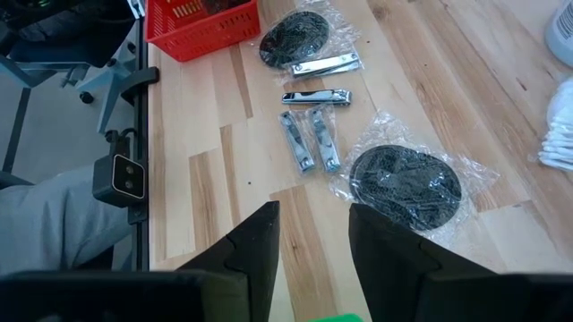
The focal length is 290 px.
how far between the surface at (212, 81) and the surface at (507, 113)
(A) 0.64 m (B) 2.39 m (C) 1.24 m (D) 0.33 m
D
the depth at the surface at (412, 220)?
(A) 0.16 m (B) 0.42 m (C) 0.26 m (D) 0.10 m
C
What's the camera depth reading for the surface at (212, 81)?
(A) 0.18 m (B) 0.81 m (C) 0.38 m (D) 0.09 m
C
Along the viewing direction, how far away is the surface at (407, 175)?
(A) 0.12 m (B) 0.18 m (C) 0.08 m (D) 0.27 m
D
How far from the surface at (412, 220) is the surface at (277, 55)?
(A) 0.25 m (B) 0.15 m
A
